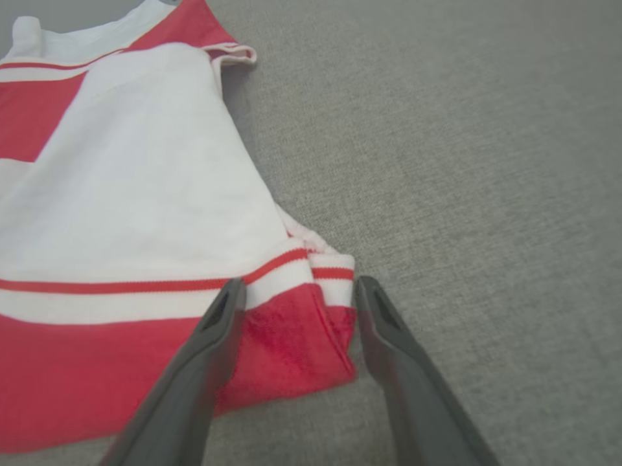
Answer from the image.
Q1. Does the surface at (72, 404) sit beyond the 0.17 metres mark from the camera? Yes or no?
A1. No.

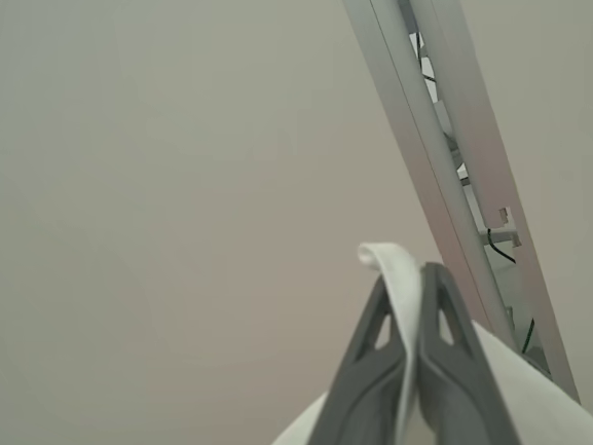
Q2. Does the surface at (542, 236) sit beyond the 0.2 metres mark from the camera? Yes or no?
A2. Yes.

